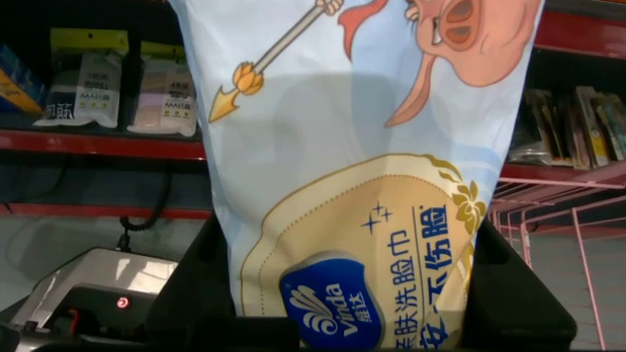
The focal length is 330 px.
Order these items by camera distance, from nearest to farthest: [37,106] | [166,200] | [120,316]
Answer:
1. [37,106]
2. [120,316]
3. [166,200]

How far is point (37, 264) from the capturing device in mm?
983

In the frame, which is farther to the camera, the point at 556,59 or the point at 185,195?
the point at 185,195

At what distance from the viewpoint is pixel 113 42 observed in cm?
69.6

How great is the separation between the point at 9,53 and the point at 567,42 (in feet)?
2.794

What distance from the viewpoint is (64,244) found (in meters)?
1.002

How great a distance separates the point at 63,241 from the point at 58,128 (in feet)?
1.791

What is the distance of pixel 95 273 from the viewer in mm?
848

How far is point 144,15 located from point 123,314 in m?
0.716

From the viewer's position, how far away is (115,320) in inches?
32.24

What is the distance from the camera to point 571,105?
0.874 metres

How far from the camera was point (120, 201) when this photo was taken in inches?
39.13

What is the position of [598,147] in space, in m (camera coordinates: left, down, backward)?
(-0.709, -0.072, -0.809)

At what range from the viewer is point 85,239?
39.81 inches

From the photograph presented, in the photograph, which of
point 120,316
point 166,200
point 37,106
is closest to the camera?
point 37,106

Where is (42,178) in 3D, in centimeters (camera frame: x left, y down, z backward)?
(81.9, 0.7, -98.1)

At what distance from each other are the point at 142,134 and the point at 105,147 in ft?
0.253

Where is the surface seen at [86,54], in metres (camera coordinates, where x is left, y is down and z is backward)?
(0.475, -0.256, -0.679)

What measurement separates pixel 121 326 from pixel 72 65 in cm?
62.5

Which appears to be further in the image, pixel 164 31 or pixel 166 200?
pixel 166 200

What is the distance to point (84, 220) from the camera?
1024 mm

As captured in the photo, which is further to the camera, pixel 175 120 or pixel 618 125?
pixel 618 125

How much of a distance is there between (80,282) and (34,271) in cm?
28.3
